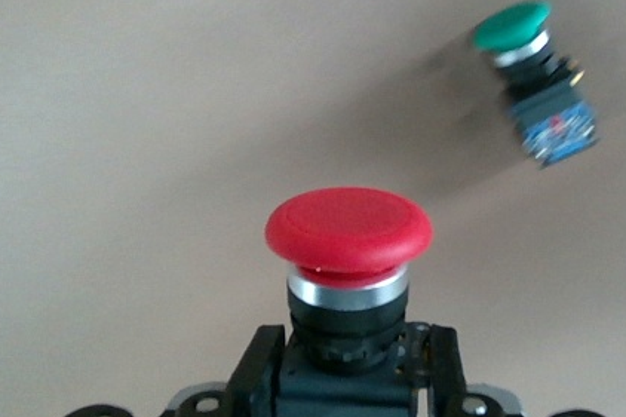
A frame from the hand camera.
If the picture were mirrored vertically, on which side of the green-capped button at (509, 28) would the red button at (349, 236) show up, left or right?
left

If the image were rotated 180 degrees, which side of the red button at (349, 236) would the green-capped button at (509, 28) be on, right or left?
left

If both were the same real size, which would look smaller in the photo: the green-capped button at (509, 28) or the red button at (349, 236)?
the green-capped button

